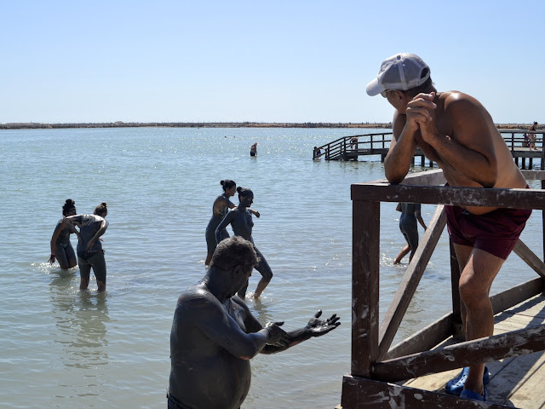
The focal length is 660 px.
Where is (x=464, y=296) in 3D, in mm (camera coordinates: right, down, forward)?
(910, 434, 3157)

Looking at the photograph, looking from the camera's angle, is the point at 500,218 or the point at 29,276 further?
the point at 29,276

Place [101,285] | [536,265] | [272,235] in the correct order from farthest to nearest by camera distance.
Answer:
[272,235] > [101,285] > [536,265]

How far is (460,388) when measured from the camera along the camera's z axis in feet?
11.0

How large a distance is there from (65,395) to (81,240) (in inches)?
140

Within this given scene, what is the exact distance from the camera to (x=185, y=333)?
3.10 m

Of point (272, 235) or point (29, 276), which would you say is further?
point (272, 235)

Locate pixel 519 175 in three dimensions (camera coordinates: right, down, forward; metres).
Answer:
(1.21, -0.14, 3.28)

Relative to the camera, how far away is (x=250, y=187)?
110 ft

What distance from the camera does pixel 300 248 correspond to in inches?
589

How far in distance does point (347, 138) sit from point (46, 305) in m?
36.8

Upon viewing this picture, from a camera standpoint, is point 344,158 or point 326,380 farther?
point 344,158

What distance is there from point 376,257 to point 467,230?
0.58m

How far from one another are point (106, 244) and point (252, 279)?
5.32m

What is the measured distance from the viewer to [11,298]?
10.6m

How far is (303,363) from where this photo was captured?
24.6 feet

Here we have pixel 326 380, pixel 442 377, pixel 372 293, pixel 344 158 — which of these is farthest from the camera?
pixel 344 158

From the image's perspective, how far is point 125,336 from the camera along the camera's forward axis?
8530 millimetres

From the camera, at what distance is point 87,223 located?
9991mm

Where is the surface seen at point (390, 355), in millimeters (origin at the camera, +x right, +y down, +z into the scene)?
(614, 787, 3465)

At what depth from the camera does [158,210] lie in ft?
75.4

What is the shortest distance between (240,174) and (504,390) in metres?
41.2

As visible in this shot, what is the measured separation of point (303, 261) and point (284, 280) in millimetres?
1924
